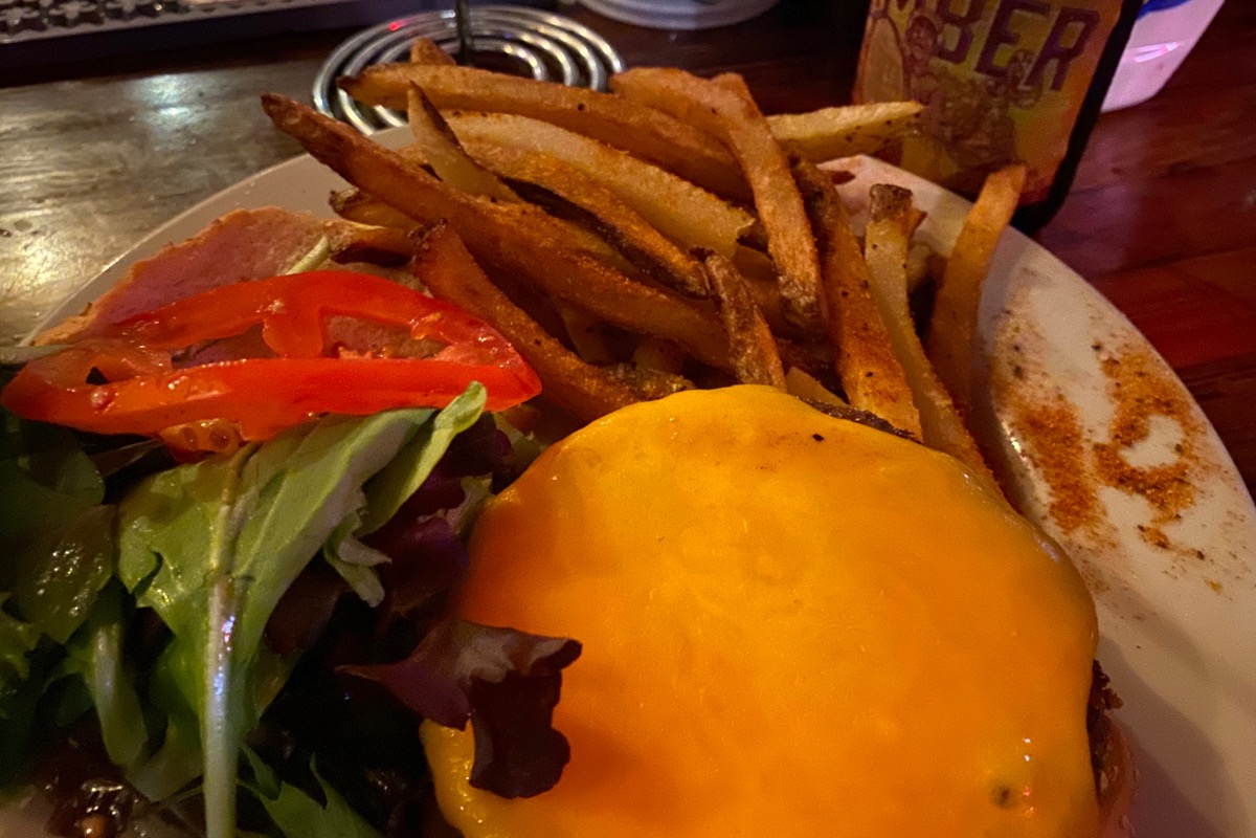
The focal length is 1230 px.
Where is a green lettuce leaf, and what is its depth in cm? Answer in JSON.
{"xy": [109, 676], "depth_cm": 19.4}
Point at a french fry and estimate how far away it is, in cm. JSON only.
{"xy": [503, 234], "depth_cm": 26.6}
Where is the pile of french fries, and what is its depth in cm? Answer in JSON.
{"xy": [665, 235], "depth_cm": 28.3}
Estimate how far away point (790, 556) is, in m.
0.197
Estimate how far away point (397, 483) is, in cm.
20.1
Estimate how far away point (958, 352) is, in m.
0.283
